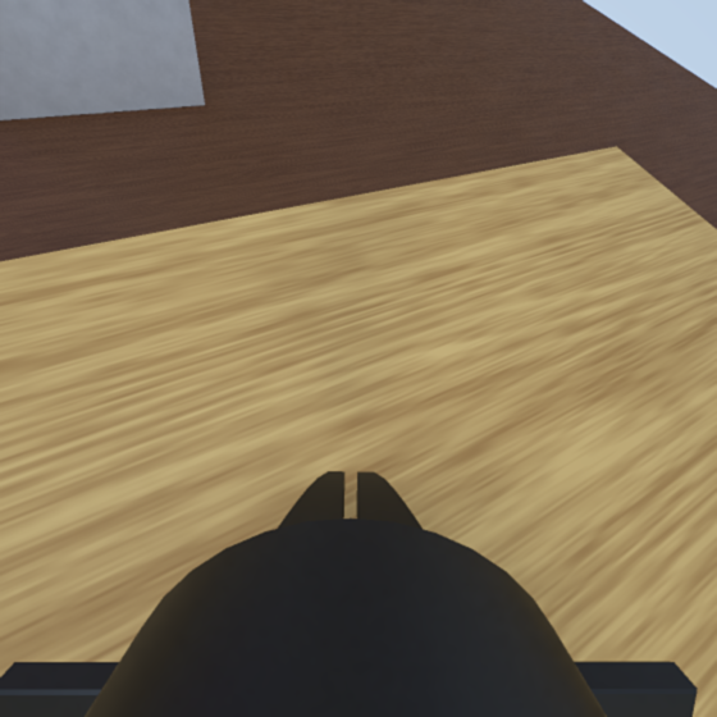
Who's closer to the camera, the spot at pixel <209, 257> or the spot at pixel <167, 462>?
The spot at pixel <167, 462>.
How far from the camera would you say the spot at pixel <284, 498> is in millimetres?
163 mm.
100 mm: is the spot at pixel <419, 451> farther than that from the camera?
Yes.
Is the camera more than 100 mm away from the spot at pixel <418, 361>?
Yes.
Which is nearer to the camera, would you say: the spot at pixel <474, 94> or the spot at pixel <405, 145>?
The spot at pixel <405, 145>.
Estimate the real-world distance between the spot at pixel <418, 361> and the spot at pixel <284, 498>. (in millimetres)
98 mm.
Work out how far the spot at pixel <474, 94> is from the spot at pixel <167, 462>. (in millimetres)
2883 mm.
